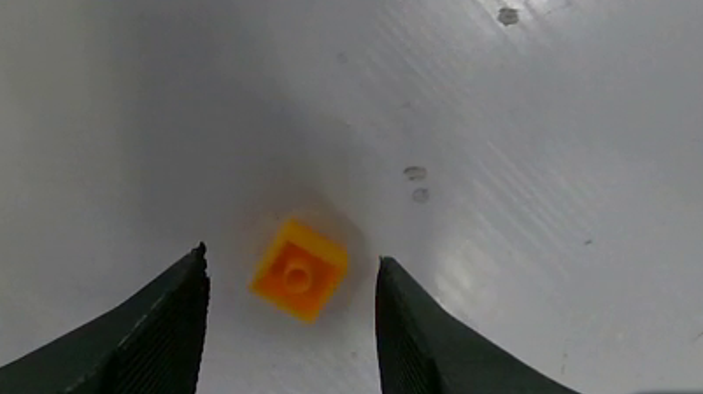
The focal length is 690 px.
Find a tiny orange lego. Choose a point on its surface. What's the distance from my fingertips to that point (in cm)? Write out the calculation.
Where the fingertips would meet: at (289, 269), depth: about 14.9 cm
Tiny orange lego: at (302, 270), depth: about 15.2 cm
Ahead = object depth - fingertip depth = 15.2 - 14.9 = 0.3 cm
Right of the fingertips: about 0.3 cm
Down from the fingertips: about 0.1 cm
Total distance = sqrt(ahead^2 + right^2 + down^2) = sqrt(0.3^2 + 0.3^2 + 0.1^2) = 0.4 cm
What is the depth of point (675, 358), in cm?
16.8
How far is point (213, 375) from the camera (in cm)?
16.9
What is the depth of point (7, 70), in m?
0.148
